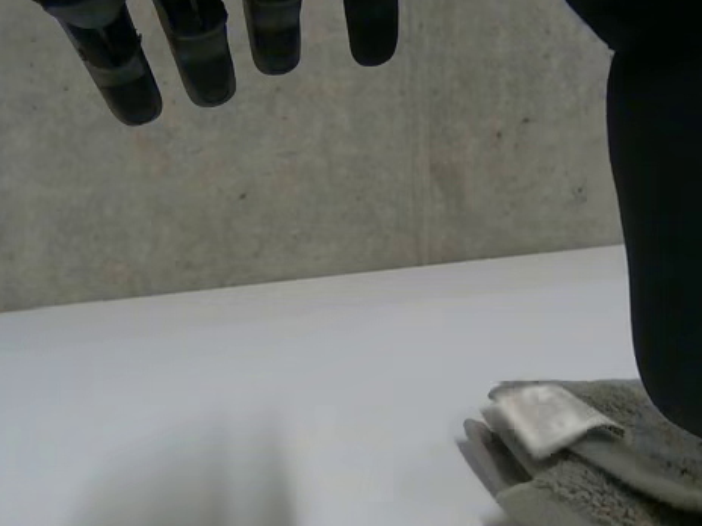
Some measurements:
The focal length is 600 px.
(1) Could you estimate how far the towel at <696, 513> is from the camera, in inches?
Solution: It's 5.5 in away.
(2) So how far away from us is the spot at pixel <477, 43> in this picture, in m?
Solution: I'd estimate 0.684 m.
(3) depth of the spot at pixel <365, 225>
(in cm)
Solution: Roughly 69.8 cm from the viewpoint.
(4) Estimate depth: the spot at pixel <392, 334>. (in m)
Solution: 0.483 m.
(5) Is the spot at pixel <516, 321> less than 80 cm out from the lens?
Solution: yes
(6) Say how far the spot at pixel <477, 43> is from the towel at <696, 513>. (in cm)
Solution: It's about 63.3 cm.
